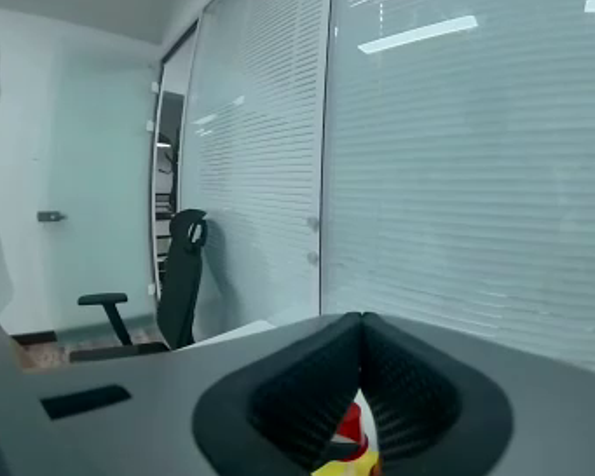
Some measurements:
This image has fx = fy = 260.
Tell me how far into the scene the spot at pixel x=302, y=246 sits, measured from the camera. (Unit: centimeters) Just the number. 76.2
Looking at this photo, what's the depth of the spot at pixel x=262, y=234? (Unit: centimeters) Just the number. 90.7
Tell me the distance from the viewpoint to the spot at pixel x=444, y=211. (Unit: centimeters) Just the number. 45.5
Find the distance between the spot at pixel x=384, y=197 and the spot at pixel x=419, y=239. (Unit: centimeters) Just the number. 12.2
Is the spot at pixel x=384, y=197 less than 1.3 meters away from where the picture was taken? yes
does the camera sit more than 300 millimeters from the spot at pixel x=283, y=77 yes
